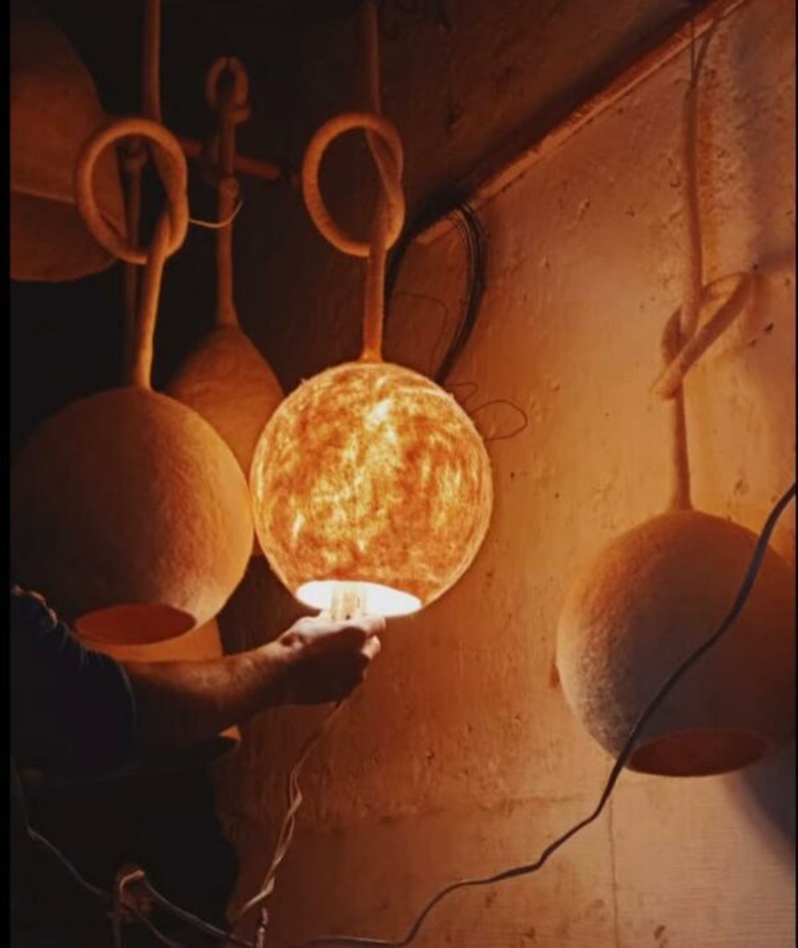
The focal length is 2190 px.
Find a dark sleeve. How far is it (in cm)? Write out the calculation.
Location: (64, 697)
Opposite edges: (15, 588), (100, 775)
Size in the image = sqrt((100 - 15)**2 + (775 - 588)**2) = 205 px
True size ~ 22.4 cm
Distance from the camera = focal length * true size / size in the image = 2190 * 22.4 / 205 = 239.3 cm
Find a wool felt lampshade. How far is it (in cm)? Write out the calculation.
Location: (52, 156)
Opposite edges: (41, 17), (63, 278)
Size in the image = sqrt((63 - 41)**2 + (278 - 17)**2) = 262 px
True size ~ 32.5 cm
Distance from the camera = focal length * true size / size in the image = 2190 * 32.5 / 262 = 271.7 cm
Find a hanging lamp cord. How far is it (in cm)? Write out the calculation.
Location: (693, 294)
Opposite edges: (681, 509), (717, 19)
Size in the image = sqrt((717 - 681)**2 + (509 - 19)**2) = 491 px
True size ~ 53.1 cm
Distance from the camera = focal length * true size / size in the image = 2190 * 53.1 / 491 = 236.8 cm
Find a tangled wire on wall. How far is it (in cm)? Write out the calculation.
Location: (463, 323)
Opposite edges: (426, 214), (484, 440)
Size in the image = sqrt((484 - 426)**2 + (440 - 214)**2) = 233 px
True size ~ 30.1 cm
Distance from the camera = focal length * true size / size in the image = 2190 * 30.1 / 233 = 282.9 cm
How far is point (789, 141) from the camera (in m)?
2.357
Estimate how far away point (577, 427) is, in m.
2.599
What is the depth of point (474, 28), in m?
2.913
